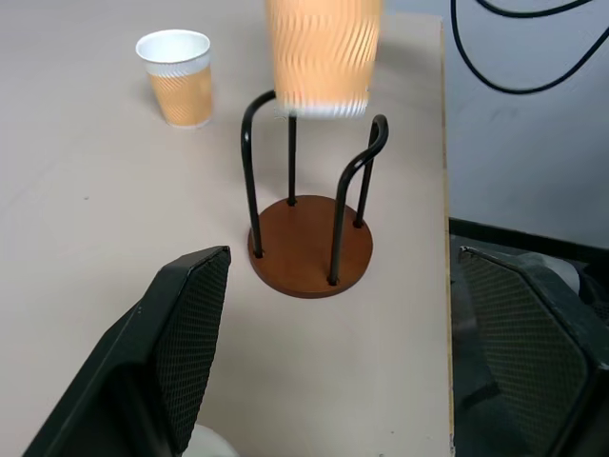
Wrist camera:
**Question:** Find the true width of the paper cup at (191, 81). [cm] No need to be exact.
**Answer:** 6 cm

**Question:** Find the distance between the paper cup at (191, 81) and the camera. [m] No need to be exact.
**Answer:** 0.38 m

